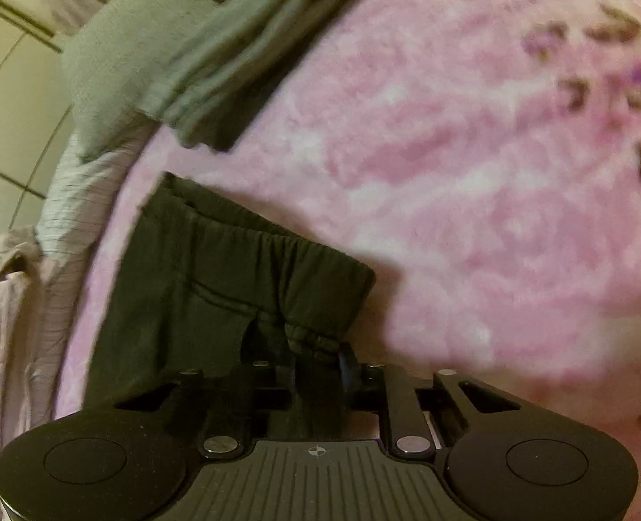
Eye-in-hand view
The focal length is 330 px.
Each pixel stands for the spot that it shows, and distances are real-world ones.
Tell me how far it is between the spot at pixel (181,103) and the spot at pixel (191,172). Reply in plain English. Around 9.2 centimeters.
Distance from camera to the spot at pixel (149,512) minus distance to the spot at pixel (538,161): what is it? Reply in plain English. My estimate is -10.8 centimeters.
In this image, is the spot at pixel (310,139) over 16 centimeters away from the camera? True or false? True.
